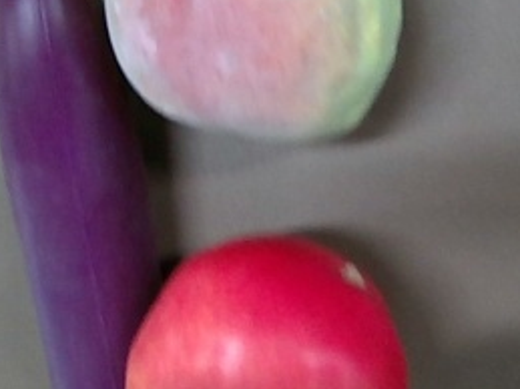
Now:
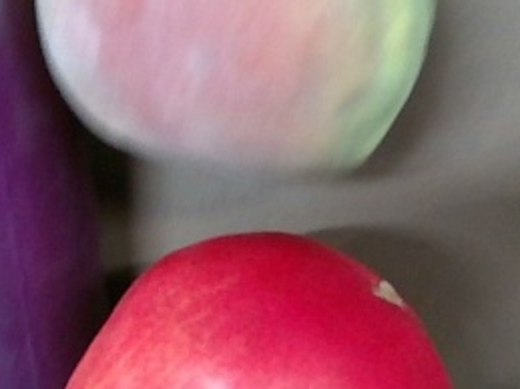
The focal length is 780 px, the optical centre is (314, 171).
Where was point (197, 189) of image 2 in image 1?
[228, 154]
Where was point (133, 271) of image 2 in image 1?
[179, 221]
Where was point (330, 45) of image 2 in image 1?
[321, 45]
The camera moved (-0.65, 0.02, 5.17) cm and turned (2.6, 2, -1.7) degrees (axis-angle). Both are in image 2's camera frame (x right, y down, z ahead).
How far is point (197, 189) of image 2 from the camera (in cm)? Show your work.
In image 1: (228, 154)
Lens distortion: small
With the camera's turn undone = (228, 154) rotated by (-2.6, -2, 1.7) degrees = (200, 186)
Shift in x = 200 − 197 = 3 px, too small to triangulate
Estimated depth ≈ 20.1 cm
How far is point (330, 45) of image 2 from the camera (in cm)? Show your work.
In image 1: (321, 45)
Lens distortion: small
With the camera's turn undone = (321, 45) rotated by (-2.6, -2, 1.7) degrees = (297, 81)
Shift in y = 81 − 45 = 36 px
Pixels from centre = 81 − 171 = -90 px
Depth = (focal length × move down − pixels from centre × move ahead) / shift = (780 × 0.02 − (-90) × 5.17) / 36 = (15.6 − (-465.3)) / 36 = 480.9 / 36 = 13.4 cm
